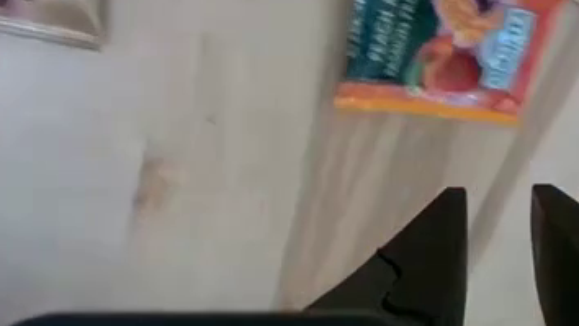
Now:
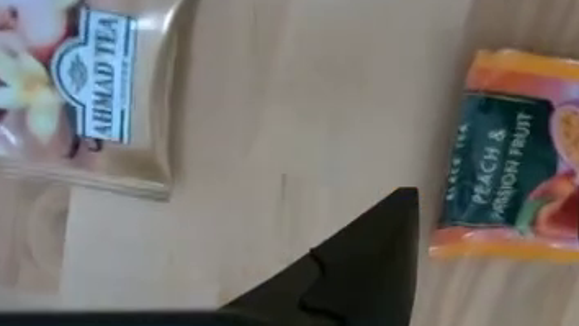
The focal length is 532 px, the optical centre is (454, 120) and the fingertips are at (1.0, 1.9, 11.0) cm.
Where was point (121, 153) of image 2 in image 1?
[51, 2]
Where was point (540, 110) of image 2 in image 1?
out of view
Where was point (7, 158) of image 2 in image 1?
out of view
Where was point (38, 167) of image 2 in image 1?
out of view
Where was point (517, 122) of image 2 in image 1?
out of view
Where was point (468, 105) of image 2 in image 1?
out of view
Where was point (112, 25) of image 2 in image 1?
out of view
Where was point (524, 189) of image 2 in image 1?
[412, 48]
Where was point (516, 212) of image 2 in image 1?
[406, 68]
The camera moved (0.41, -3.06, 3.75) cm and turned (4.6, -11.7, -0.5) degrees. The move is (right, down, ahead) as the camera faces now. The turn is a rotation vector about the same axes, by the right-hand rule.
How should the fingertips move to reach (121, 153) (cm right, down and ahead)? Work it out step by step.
In image 1: (51, 2)
Lens distortion: small
With the camera's turn undone = (51, 2) rotated by (-4.6, 11.7, 0.5) degrees = (206, 55)
Shift in y = 55 - 153 = -98 px
Pixels from centre = 55 - 120 = -65 px
Depth = (focal length * move down - pixels from centre * move ahead) / shift = (532 * (-3.06) - (-65) * 3.75) / (-98) = (-1627.92 - (-243.75)) / (-98) = -1384.17 / (-98) = 14.1 cm
Right of the camera = (x - centre x) * depth / focal length = (121 - 454) * 14.1 / 532 = -8.8 cm
Down from the camera = (y - centre y) * depth / focal length = (153 - 120) * 14.1 / 532 = 0.9 cm
From the fingertips = (right, down, depth) - fingertips = (-8.8, 0.9, 14.1) - (1.0, 1.9, 11.0) = (-9.8, -1.0, 3.1) cm
Would closing now pinch that exact spot? no
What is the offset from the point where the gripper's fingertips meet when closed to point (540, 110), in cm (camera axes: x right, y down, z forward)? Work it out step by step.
In image 1: out of view, so can't triangulate
Depth by eye ≈ 15.0 cm
Right of the camera = (x - centre x) * depth / focal length = (540 - 454) * 15.0 / 532 = 2.4 cm
Down from the camera = (y - centre y) * depth / focal length = (110 - 120) * 15.0 / 532 = -0.3 cm
From the fingertips = (right, down, depth) - fingertips = (2.4, -0.3, 15.0) - (1.0, 1.9, 11.0) = (1.4, -2.2, 4.0) cm
Would closing now pinch that exact spot? no
